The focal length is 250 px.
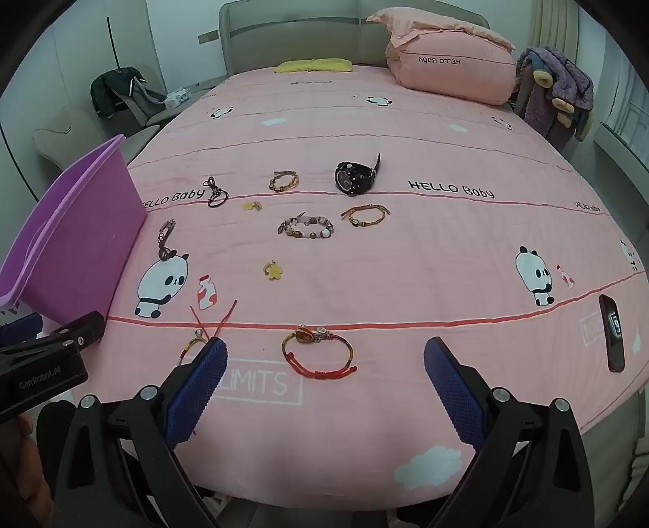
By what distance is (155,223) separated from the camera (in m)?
0.392

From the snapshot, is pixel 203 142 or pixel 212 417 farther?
pixel 203 142

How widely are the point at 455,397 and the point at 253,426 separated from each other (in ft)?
0.697

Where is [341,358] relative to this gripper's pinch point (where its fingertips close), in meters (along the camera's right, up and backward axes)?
(0.015, -0.049, -0.123)

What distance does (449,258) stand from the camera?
32.3 cm

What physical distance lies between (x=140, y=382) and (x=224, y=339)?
14.0cm

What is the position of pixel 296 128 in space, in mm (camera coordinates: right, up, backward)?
(-79, 398, -581)

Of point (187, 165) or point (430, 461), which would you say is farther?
point (187, 165)

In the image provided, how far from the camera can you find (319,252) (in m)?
0.335

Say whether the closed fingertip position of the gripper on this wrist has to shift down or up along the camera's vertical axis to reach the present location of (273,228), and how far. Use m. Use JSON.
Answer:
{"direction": "up", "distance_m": 0.110}

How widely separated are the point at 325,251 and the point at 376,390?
0.620 ft

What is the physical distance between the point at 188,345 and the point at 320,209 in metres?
0.277

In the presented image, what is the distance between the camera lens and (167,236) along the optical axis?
368 millimetres

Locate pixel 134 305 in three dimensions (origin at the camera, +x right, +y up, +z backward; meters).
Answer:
(-0.289, -0.043, -0.293)

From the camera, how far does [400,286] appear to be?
300mm

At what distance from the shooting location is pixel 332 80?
94.8 cm

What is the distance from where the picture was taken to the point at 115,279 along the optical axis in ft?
1.014

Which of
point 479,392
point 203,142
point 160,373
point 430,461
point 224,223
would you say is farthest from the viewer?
point 203,142

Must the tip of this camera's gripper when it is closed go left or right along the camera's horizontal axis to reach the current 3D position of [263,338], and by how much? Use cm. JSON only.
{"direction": "left", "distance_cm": 7.2}

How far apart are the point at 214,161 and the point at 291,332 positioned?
0.464 m

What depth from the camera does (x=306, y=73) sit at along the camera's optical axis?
1.060 metres

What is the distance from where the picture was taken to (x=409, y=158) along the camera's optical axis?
1.574 ft

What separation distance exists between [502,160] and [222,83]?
1.542 meters

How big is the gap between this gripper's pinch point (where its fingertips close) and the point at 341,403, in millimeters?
133

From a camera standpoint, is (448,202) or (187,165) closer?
(448,202)

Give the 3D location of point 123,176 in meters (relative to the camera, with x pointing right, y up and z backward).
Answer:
(-0.370, 0.183, -0.315)

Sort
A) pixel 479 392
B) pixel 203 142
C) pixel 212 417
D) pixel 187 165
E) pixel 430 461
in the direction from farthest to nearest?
pixel 203 142, pixel 187 165, pixel 212 417, pixel 430 461, pixel 479 392
